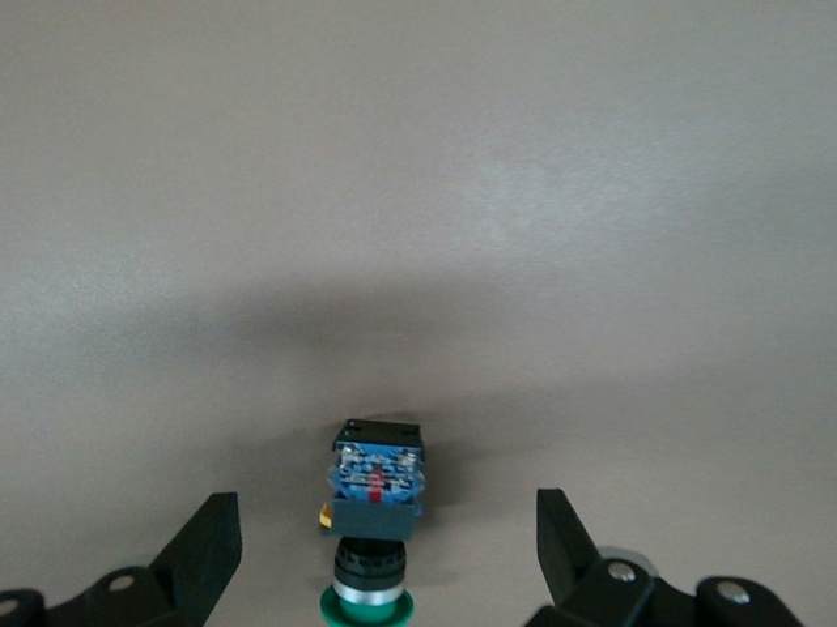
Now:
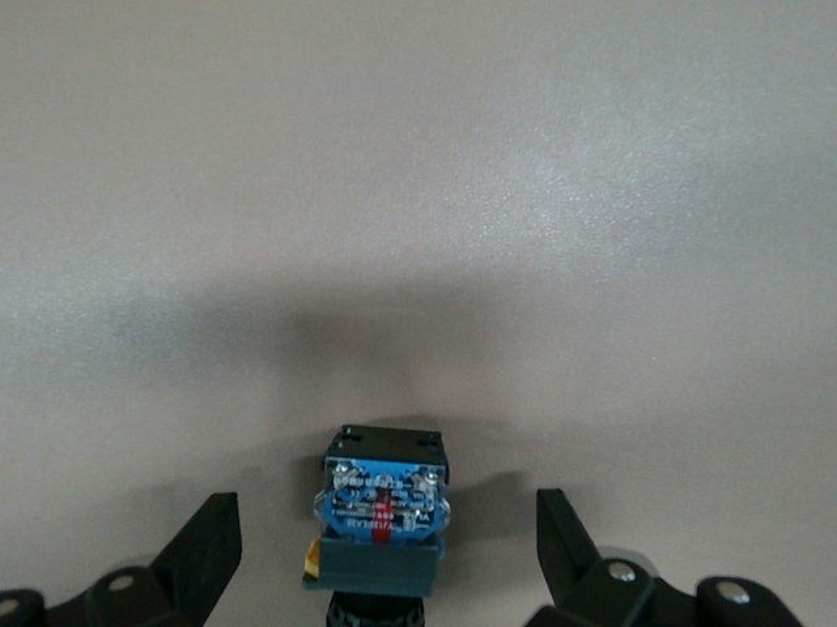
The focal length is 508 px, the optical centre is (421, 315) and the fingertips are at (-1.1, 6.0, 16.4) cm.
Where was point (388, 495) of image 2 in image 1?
[380, 468]
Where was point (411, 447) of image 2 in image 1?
[397, 435]
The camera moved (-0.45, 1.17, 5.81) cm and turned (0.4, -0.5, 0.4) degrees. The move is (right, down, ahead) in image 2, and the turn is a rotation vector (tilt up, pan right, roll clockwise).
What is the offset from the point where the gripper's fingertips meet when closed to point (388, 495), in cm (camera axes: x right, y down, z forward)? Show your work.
In image 1: (380, 468)
Lens distortion: small
Corrected for the turn = (380, 468) rotated by (-0.4, 0.5, -0.4) degrees = (385, 472)
Shift in y = 472 - 495 = -23 px
Pixels from centre = 472 - 315 = 157 px
Depth = (focal length * move down - pixels from centre * move ahead) / shift = (508 * 1.17 - 157 * 5.81) / (-23) = (594.36 - 912.17) / (-23) = -317.81 / (-23) = 13.8 cm
Right of the camera = (x - centre x) * depth / focal length = (388 - 421) * 13.8 / 508 = -0.9 cm
Down from the camera = (y - centre y) * depth / focal length = (495 - 315) * 13.8 / 508 = 4.9 cm
Offset = (right, down, depth) - fingertips = (-0.9, 4.9, 13.8) - (-1.1, 6.0, 16.4) = (0.2, -1.1, -2.6) cm
Is that point where the fingertips would close? maybe
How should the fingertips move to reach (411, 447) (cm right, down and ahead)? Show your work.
In image 1: (397, 435)
Lens distortion: small
Corrected for the turn = (397, 435) rotated by (-0.4, 0.5, -0.4) degrees = (402, 439)
Shift in x = 402 - 411 = -9 px, too small to triangulate
Estimated depth ≈ 14.8 cm
Right of the camera = (x - centre x) * depth / focal length = (411 - 421) * 14.8 / 508 = -0.3 cm
Down from the camera = (y - centre y) * depth / focal length = (447 - 315) * 14.8 / 508 = 3.8 cm
Offset = (right, down, depth) - fingertips = (-0.3, 3.8, 14.8) - (-1.1, 6.0, 16.4) = (0.8, -2.2, -1.6) cm
Is that point where the fingertips would close? no
